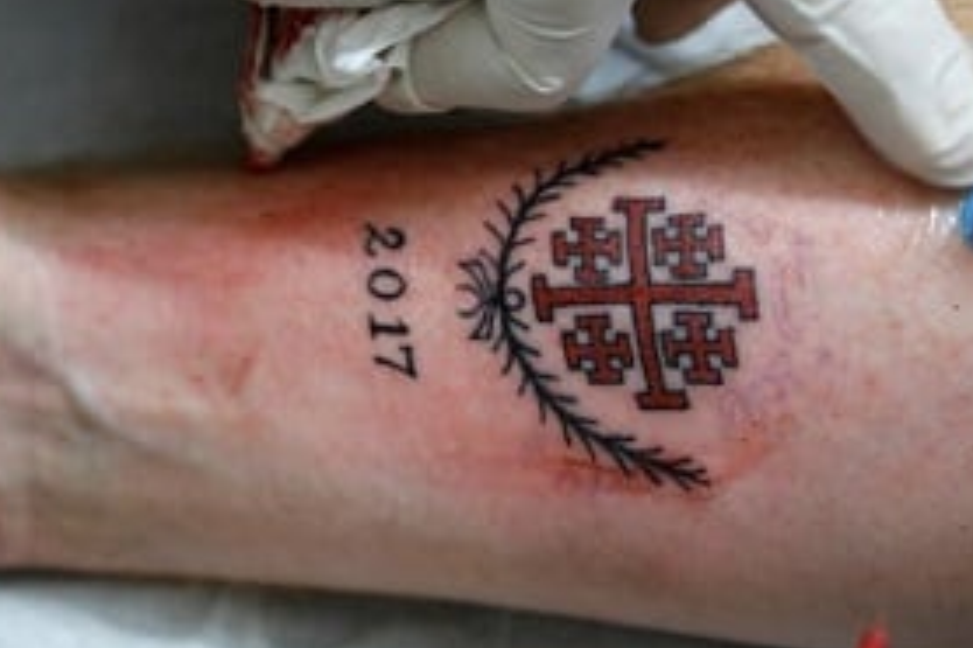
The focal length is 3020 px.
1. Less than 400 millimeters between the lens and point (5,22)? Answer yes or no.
No.
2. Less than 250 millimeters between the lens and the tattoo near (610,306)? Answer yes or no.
No.
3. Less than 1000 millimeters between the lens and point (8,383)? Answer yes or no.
Yes.
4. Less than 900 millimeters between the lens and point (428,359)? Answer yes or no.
Yes.
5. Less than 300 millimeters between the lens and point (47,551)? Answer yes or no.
No.
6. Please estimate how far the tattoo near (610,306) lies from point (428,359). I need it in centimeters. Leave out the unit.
4
